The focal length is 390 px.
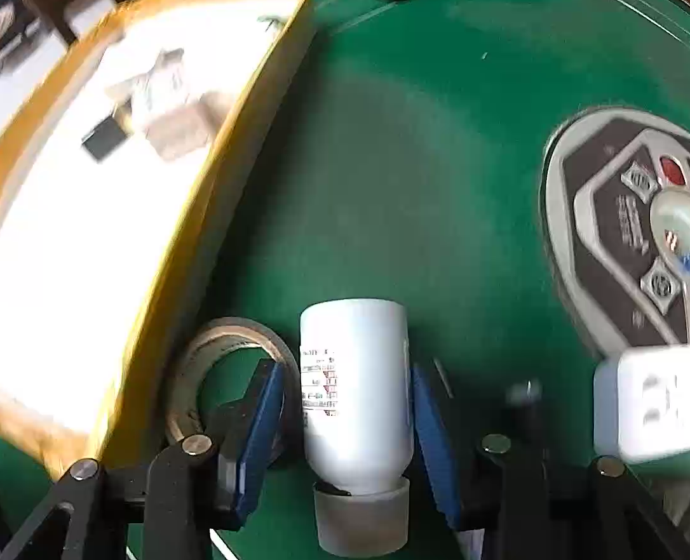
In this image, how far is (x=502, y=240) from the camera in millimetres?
160

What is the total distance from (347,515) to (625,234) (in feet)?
0.562

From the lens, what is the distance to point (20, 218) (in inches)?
7.40

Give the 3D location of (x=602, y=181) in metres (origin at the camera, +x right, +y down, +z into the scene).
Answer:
(0.134, -0.050, 0.166)

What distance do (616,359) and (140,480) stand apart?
153mm

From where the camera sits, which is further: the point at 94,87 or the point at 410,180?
the point at 94,87

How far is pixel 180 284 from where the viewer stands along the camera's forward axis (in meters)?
0.131

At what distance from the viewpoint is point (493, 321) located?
0.147m

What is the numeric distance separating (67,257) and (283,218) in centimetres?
12.5

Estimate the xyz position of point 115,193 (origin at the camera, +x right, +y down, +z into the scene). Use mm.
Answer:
(-128, -47, 187)

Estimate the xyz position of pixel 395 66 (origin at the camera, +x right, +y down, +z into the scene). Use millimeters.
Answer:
(31, -129, 210)

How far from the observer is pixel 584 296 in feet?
0.478

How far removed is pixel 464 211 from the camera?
16.7 cm

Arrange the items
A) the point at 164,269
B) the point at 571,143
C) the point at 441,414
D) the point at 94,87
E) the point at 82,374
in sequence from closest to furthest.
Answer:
the point at 441,414, the point at 164,269, the point at 82,374, the point at 571,143, the point at 94,87

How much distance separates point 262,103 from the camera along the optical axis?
0.170m

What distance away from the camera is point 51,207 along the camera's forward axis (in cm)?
18.9

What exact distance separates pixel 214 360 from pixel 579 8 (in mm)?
387

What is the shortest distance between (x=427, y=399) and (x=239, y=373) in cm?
8.2

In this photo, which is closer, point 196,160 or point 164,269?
point 164,269

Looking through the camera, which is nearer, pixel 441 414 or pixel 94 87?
pixel 441 414

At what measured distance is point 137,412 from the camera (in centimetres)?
11.4

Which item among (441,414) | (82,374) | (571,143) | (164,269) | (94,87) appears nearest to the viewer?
(441,414)

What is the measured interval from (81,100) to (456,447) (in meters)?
0.314
